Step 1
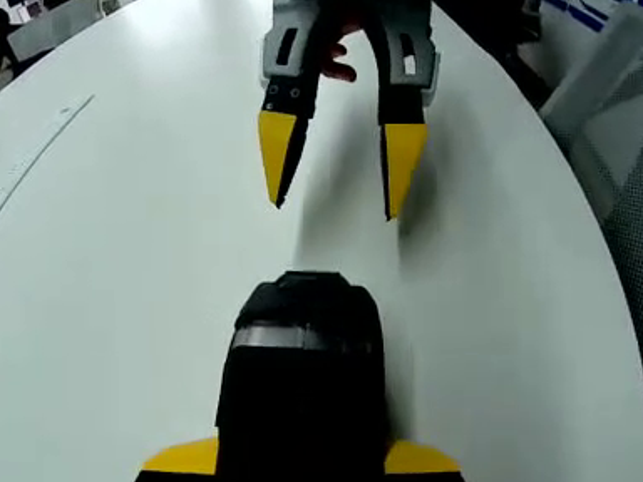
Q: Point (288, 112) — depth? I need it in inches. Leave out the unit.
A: 6.7
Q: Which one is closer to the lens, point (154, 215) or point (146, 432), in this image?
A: point (146, 432)
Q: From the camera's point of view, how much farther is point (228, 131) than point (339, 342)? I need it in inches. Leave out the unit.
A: 8.4
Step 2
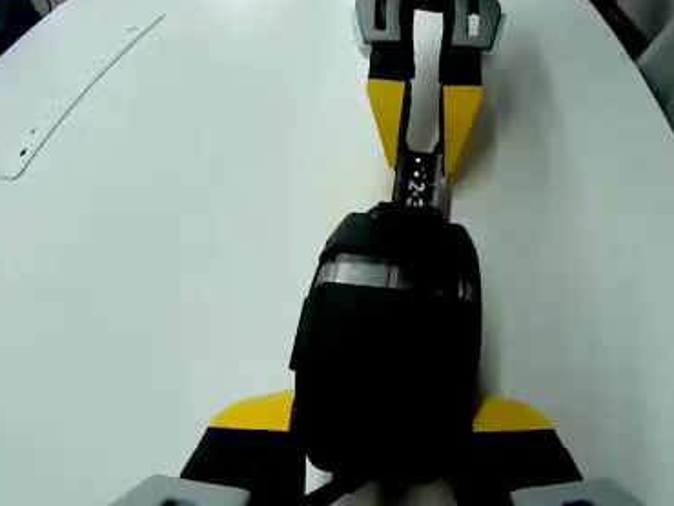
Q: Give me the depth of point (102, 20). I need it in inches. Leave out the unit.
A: 18.8
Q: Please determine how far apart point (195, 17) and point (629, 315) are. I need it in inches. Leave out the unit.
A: 20.6
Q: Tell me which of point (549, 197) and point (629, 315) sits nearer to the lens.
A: point (629, 315)
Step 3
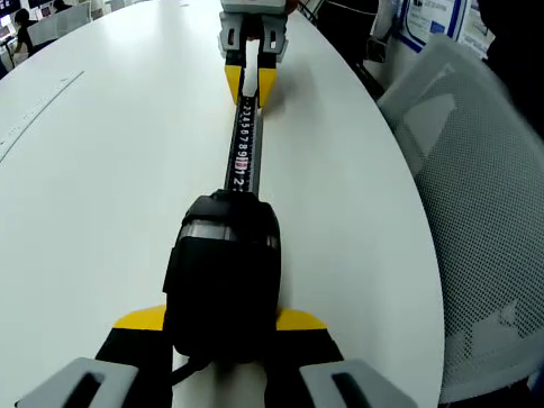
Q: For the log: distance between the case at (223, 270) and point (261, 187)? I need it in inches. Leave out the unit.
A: 5.6
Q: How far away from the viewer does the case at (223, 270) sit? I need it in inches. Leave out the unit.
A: 3.2
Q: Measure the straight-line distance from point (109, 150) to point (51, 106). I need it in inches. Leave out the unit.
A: 9.0
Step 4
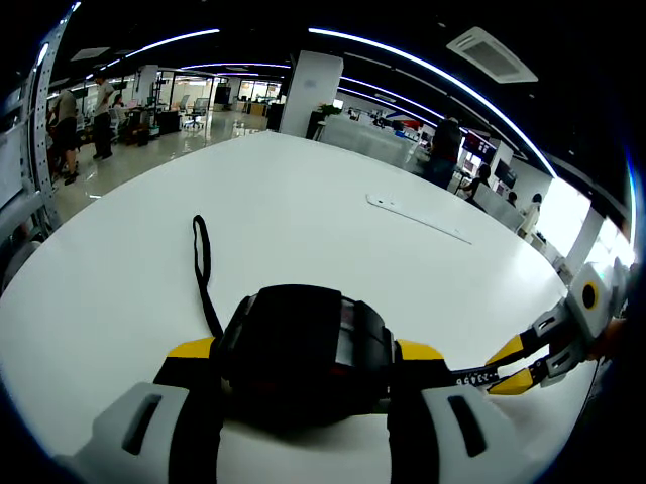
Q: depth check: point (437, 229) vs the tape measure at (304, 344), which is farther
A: point (437, 229)
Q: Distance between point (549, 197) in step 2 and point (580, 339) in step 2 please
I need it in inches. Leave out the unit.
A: 3.5
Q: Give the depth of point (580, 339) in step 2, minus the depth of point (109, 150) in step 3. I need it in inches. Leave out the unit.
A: -2.2
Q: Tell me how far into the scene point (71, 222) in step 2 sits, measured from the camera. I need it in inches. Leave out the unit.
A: 9.1
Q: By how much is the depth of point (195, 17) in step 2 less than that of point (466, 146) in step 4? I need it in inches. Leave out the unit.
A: 89.9
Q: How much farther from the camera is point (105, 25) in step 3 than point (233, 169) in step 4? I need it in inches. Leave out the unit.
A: 9.1
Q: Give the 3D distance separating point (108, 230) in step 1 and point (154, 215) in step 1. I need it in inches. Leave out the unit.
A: 1.6
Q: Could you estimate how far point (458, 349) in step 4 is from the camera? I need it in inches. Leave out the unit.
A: 6.8
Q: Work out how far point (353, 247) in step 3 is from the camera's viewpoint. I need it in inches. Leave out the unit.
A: 7.8
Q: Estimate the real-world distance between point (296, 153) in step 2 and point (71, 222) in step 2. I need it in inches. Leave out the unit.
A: 6.9
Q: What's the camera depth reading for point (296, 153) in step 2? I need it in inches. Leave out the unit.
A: 9.4
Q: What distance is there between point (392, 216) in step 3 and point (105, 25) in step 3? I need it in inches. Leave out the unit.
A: 47.7
